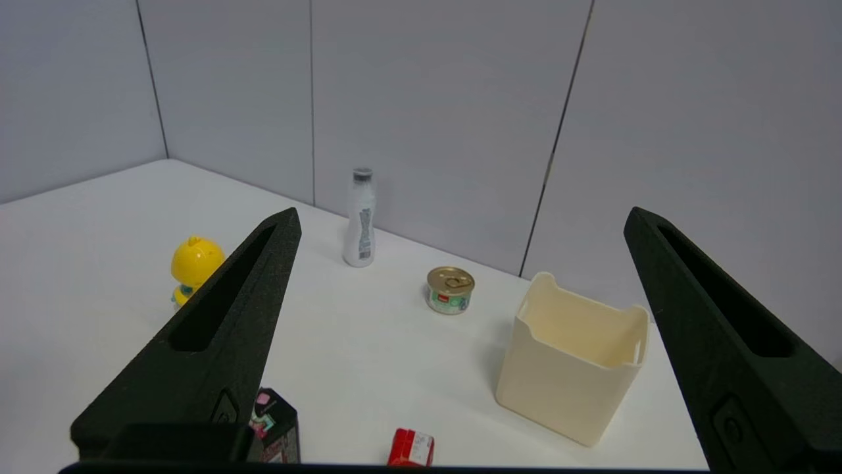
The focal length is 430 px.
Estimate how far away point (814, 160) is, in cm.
44.9
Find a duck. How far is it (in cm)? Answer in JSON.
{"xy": [194, 263], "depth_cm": 43.9}
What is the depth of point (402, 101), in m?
0.63
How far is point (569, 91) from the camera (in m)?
0.52
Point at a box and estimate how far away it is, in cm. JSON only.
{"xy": [572, 358], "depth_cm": 39.0}
